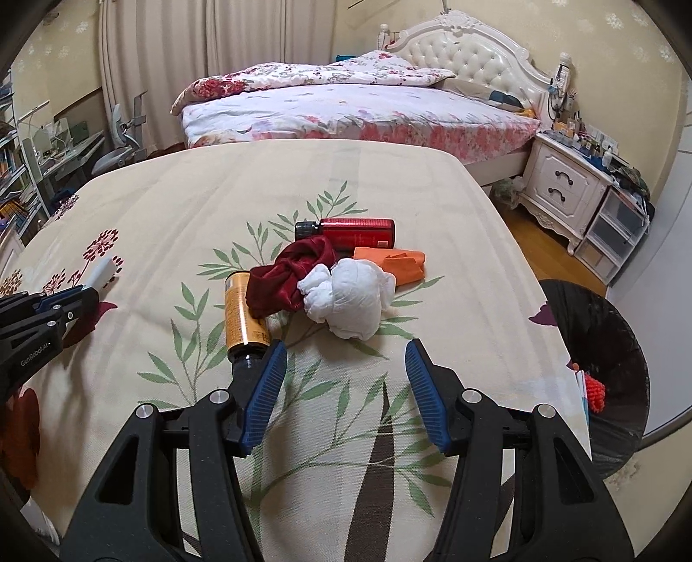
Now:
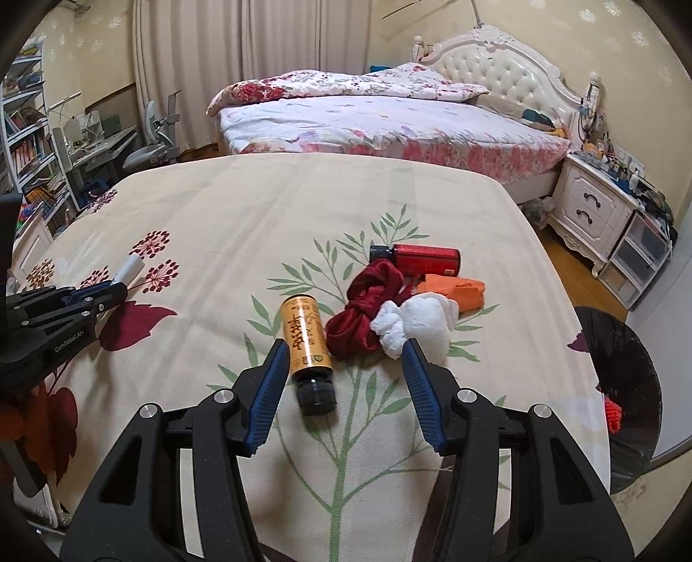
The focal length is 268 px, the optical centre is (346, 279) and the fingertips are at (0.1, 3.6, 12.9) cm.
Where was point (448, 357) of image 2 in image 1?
[381, 336]
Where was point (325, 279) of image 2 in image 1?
[252, 260]
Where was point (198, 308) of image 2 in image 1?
[135, 299]
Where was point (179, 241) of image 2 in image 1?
[126, 237]
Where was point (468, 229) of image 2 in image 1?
[414, 202]
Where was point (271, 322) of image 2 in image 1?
[196, 307]
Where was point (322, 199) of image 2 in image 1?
[262, 184]
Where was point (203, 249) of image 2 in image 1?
[145, 243]
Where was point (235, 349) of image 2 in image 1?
[165, 337]
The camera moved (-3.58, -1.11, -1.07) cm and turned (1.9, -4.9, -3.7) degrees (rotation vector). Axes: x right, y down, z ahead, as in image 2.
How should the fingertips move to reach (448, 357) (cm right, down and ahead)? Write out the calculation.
In image 1: (381, 336)
Lens distortion: too large to triangulate
Estimated depth ≈ 15.7 cm
Right of the camera ≈ 6.5 cm
Down from the camera ≈ 5.0 cm
From the fingertips = (right, down, depth) - fingertips = (6.5, 5.0, 15.7) - (0.1, 3.6, 12.9) = (6.4, 1.4, 2.8) cm
If I closed now, would that point be between the fingertips? no
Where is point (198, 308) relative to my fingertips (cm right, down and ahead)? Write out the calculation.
In image 1: (135, 299)
Lens distortion: too large to triangulate
Estimated depth ≈ 18.2 cm
Right of the camera ≈ -11.3 cm
Down from the camera ≈ 2.2 cm
From the fingertips = (right, down, depth) - fingertips = (-11.3, 2.2, 18.2) - (0.1, 3.6, 12.9) = (-11.4, -1.4, 5.3) cm
If I closed now, would that point be between the fingertips? no
